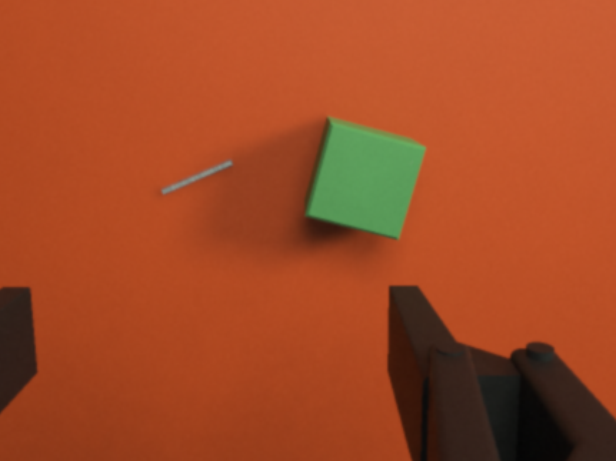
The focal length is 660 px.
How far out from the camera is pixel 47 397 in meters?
0.298

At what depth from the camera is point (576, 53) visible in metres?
0.265

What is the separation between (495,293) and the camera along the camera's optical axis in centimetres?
28.8

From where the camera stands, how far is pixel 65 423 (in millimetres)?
301

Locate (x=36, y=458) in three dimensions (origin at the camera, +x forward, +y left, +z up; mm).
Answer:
(305, 123, -103)

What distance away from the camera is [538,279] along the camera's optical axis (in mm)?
287

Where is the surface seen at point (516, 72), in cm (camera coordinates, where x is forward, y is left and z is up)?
(26.6, -8.5, 6.5)

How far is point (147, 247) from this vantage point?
0.282 m

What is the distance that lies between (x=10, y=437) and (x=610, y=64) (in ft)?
1.003

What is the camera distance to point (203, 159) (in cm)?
27.3

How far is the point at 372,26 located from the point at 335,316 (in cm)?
12.4

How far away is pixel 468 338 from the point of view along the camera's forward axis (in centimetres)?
29.3

